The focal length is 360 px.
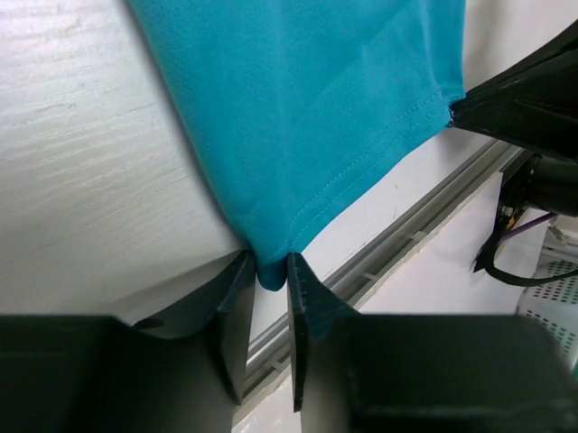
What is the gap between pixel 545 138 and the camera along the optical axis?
215mm

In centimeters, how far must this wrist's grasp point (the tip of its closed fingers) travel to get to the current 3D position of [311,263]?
3.9

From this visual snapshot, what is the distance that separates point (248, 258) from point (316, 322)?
61mm

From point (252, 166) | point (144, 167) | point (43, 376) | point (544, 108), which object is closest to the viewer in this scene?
point (43, 376)

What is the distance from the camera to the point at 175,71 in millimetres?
105

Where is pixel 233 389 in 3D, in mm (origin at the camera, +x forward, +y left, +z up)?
(85, 12, -41)

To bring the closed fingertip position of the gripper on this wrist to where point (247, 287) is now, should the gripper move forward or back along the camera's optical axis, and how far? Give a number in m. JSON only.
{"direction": "back", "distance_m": 0.033}

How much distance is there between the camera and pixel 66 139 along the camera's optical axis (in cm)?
9.3

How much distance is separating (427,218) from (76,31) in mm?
260

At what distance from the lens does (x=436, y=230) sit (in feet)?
0.930

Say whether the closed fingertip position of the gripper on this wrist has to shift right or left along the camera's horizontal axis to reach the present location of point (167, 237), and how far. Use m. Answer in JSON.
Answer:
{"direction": "left", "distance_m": 0.034}

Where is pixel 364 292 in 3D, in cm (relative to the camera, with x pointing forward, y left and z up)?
(22.2, -5.2, -4.6)

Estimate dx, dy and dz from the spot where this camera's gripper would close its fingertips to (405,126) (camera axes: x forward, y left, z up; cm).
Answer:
(4.6, -7.4, 6.8)

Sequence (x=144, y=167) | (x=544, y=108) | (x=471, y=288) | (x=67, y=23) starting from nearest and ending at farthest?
(x=67, y=23) → (x=144, y=167) → (x=544, y=108) → (x=471, y=288)

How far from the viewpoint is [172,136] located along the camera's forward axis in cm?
11.3

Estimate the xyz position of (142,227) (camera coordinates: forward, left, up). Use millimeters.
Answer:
(114, 45, -3)

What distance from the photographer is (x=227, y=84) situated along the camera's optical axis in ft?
0.390

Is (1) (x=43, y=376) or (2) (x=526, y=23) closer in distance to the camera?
(1) (x=43, y=376)

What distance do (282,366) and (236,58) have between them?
145 millimetres

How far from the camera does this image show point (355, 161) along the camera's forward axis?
0.178 metres

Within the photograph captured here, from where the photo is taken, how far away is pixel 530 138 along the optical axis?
0.715 ft

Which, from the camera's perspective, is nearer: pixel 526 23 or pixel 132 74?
pixel 132 74

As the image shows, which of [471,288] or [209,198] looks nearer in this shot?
[209,198]

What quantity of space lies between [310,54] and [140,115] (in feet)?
0.246

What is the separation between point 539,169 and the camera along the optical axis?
1.283ft

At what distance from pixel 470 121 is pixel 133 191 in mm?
208

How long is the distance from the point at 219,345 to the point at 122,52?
0.269ft
